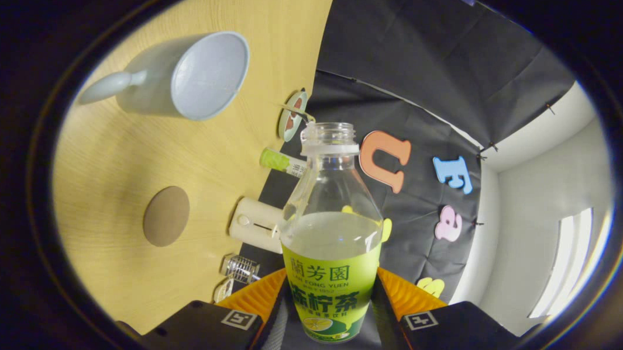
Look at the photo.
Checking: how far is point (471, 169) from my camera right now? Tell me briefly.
I'd say 0.97 m.
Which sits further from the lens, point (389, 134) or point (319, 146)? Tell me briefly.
That's point (389, 134).
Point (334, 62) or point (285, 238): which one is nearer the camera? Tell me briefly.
Point (285, 238) is closest.
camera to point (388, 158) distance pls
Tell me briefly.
Roughly 0.90 m.
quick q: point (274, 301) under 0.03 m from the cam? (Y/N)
N
